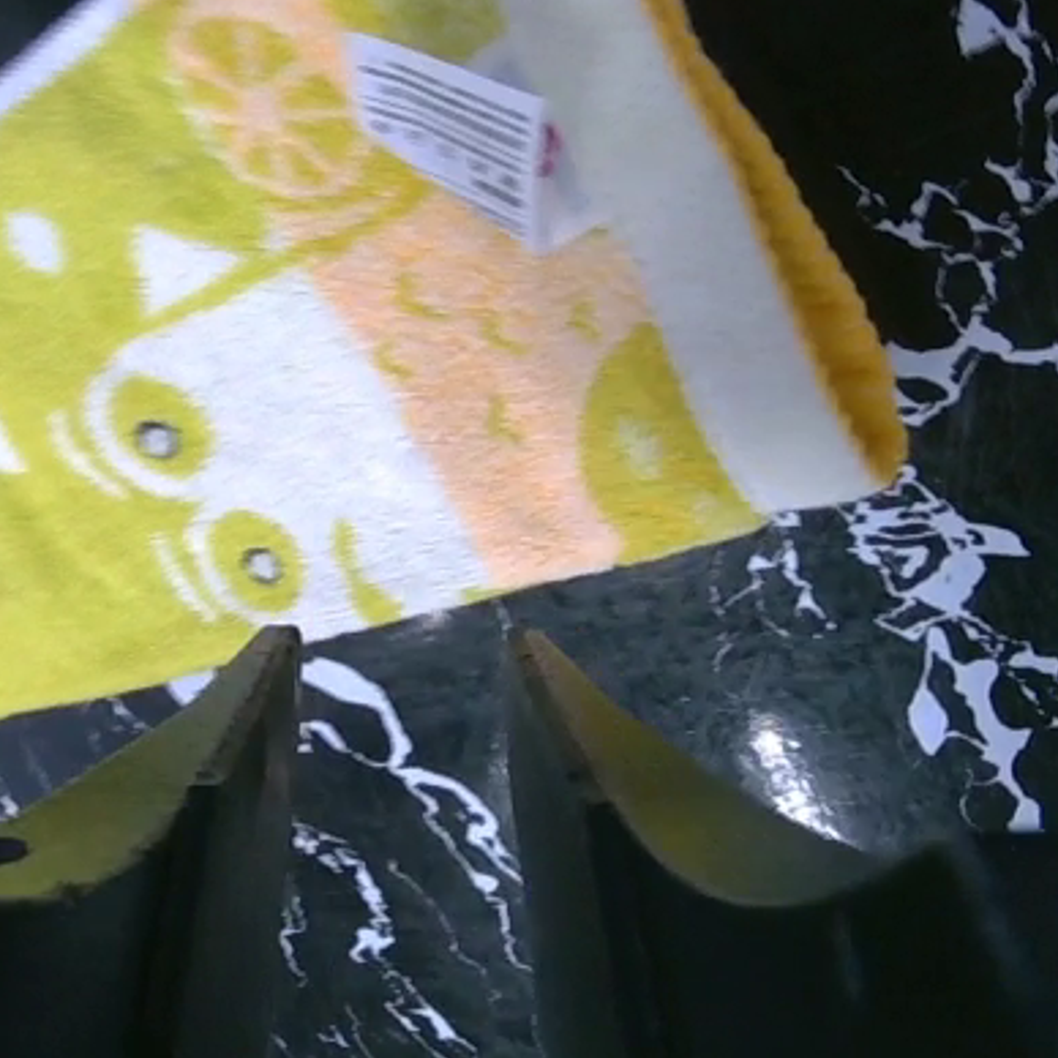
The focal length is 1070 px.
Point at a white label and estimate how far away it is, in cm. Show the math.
Pixel: (470, 132)
Edge pixels: (350, 37), (585, 199)
Apparent size = sqrt((585 - 350)^2 + (199 - 37)^2) = 285 px
Real size: about 4.3 cm
Depth = focal length * real size / apparent size = 1070 * 4.3 / 285 = 16.1 cm
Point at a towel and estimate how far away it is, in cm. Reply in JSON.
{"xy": [156, 372], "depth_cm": 21.8}
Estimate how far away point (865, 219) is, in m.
0.155
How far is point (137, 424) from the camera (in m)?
0.227
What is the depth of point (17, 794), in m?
0.351
